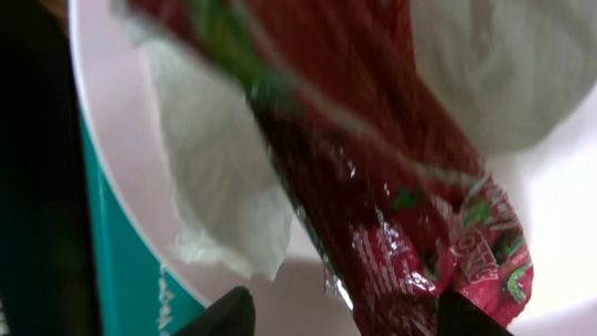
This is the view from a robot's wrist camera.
How far to the side of the end effector does the crumpled white napkin at (215,189) lie in metres? Answer: 0.039 m left
in gripper-cam coordinates, is the crumpled white napkin at (215,189) an up move or a down move? Answer: up
how much further does the gripper need to advance to be level with the crumpled white napkin at (215,189)
In metres, please. Answer: 0.023 m
